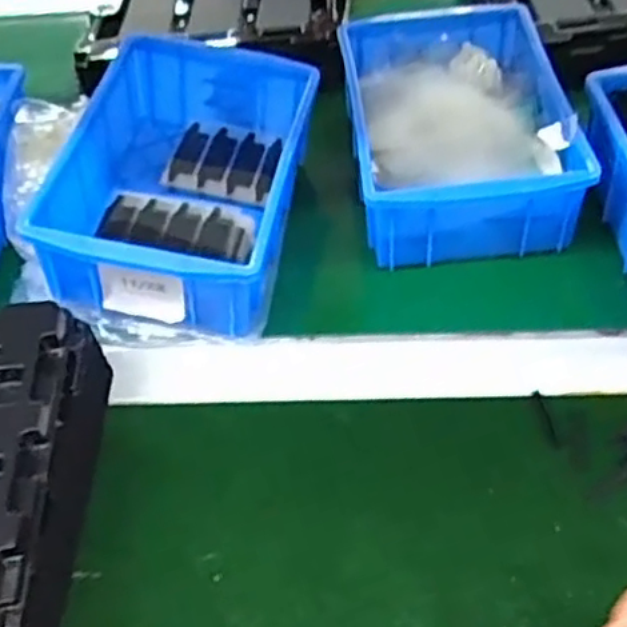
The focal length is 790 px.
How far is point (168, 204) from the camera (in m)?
0.457
